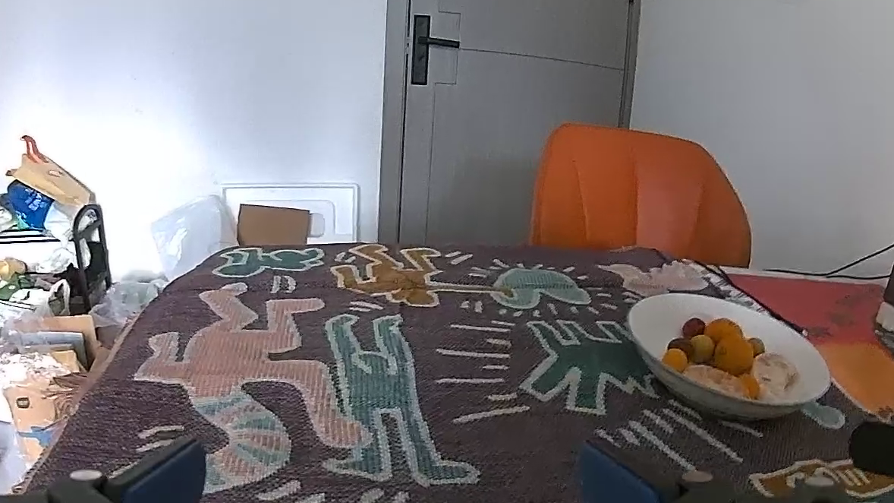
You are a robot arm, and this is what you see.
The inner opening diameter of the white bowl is 0.184 m.
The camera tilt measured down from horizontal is 19 degrees.
